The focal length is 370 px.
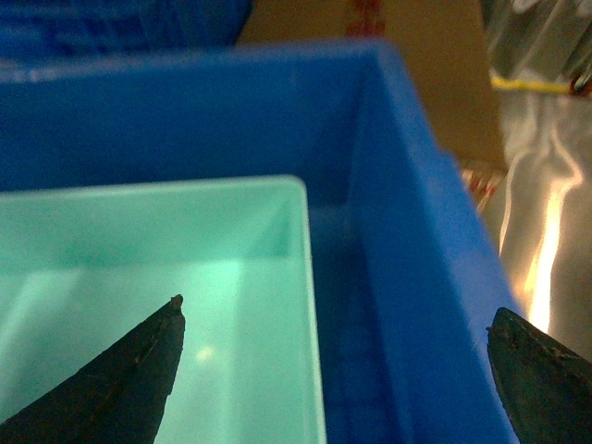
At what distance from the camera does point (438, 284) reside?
0.157m

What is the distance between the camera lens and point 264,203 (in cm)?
27.8

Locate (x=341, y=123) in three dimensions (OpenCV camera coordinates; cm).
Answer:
(3.3, -8.5, 29.6)

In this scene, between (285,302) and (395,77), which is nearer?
(395,77)

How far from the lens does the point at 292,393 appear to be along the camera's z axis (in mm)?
267

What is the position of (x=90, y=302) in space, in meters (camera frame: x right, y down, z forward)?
(-0.182, 0.064, 0.318)

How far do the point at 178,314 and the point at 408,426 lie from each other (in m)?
0.202

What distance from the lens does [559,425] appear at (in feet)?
0.247

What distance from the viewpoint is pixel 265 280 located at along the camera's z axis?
0.314 metres

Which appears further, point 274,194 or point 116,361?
point 274,194

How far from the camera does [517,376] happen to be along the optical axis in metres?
0.086

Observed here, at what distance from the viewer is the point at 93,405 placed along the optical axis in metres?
0.064

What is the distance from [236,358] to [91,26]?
0.345 meters

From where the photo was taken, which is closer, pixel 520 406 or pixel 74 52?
pixel 520 406

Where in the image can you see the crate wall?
(416, 231)

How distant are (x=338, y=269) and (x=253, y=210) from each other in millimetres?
91

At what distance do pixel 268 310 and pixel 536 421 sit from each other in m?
0.235

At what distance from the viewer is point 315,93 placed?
0.275 meters
